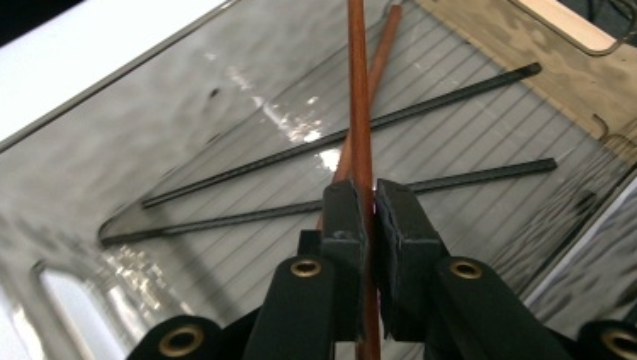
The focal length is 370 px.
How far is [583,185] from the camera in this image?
0.510ft

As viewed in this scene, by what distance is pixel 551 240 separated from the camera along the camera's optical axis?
0.13m

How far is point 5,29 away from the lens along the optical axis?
0.844ft

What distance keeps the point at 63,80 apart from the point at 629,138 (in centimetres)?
31.9

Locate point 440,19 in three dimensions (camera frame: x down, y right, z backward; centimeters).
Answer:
(-10.5, 8.0, -23.8)

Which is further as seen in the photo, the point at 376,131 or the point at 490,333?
the point at 376,131

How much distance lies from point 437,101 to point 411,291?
16.3 centimetres

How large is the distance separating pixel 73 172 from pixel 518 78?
23.9 cm

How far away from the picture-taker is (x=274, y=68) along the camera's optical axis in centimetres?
20.5

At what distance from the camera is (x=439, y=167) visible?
200 mm

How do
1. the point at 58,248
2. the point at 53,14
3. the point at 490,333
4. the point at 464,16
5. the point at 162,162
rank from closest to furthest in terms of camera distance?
the point at 490,333 → the point at 58,248 → the point at 162,162 → the point at 464,16 → the point at 53,14

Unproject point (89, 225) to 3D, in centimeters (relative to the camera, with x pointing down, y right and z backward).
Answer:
(2.3, -11.6, -18.9)

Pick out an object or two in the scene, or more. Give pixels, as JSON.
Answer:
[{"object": "reddish-brown chopstick", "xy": [359, 80]}]

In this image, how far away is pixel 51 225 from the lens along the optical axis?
165mm

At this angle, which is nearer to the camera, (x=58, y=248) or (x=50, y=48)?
(x=58, y=248)

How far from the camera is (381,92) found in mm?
220

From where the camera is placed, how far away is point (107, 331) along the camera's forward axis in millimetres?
156

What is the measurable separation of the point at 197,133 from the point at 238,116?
2.6cm
